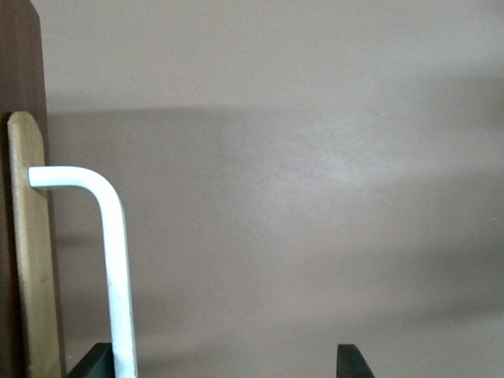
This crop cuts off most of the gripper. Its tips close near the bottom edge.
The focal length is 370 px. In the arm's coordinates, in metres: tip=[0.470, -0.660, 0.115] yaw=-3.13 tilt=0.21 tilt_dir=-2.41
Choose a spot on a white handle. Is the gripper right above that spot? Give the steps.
White handle: pixel (46, 175)
Going straight down, the gripper lands at: (213, 317)
Error right in the picture ≈ -0.068 m
Error up in the picture ≈ 0.081 m
Picture right, in the arm's axes = (cos(yaw), sin(yaw)) = (cos(-3.13), sin(-3.13)) = (-1.000, -0.012)
Picture up, in the arm's axes = (-sin(yaw), cos(yaw)) = (0.012, -1.000)
Move = error right × picture right + error up × picture up = -0.068 × (-1.000, -0.012) + 0.081 × (0.012, -1.000) = (0.069, -0.080) m
Target = tip + move = (0.470, -0.660) + (0.069, -0.080) = (0.539, -0.740) m
Length of the move = √(0.069² + (-0.080)²) = 0.106 m
Lined up (within 0.02 m)? 0.106 ≥ 0.02, so no
